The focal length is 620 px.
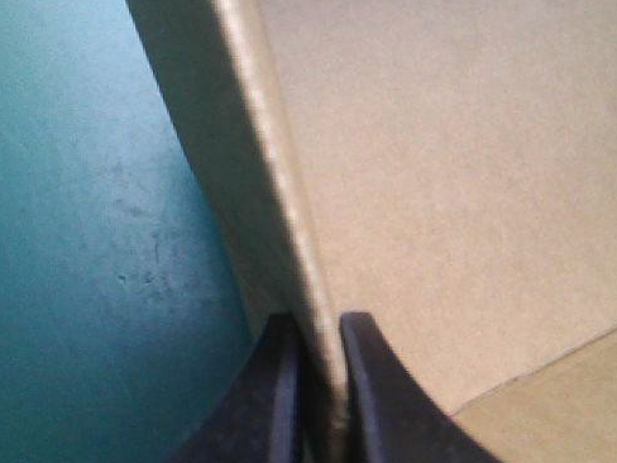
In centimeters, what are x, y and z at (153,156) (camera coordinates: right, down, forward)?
(-6.4, -3.1, 25.9)

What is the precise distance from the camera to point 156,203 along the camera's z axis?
257 millimetres

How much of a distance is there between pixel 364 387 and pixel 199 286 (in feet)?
0.576

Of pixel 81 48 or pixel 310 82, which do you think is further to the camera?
pixel 81 48

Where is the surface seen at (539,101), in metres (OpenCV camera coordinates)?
(0.079, -0.045, 0.213)

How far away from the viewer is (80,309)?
0.246 metres

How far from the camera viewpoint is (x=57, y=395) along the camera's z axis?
24.1cm

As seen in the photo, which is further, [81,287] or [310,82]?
[81,287]

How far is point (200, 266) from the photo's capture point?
25.8 centimetres

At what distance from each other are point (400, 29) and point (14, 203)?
16.1 cm

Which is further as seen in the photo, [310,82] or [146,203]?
[146,203]

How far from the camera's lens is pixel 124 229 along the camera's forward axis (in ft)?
0.831

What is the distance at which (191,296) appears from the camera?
0.255 meters

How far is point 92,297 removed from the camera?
0.813 ft

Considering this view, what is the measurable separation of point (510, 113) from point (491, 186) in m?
0.026

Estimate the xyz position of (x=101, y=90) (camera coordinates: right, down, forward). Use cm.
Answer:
(-8.6, -5.9, 25.8)

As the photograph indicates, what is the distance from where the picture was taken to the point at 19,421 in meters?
0.237

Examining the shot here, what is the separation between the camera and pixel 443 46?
196 mm

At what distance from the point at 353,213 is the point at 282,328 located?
0.088 metres

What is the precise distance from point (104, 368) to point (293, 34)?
0.486 feet

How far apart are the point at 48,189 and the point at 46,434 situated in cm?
9.2
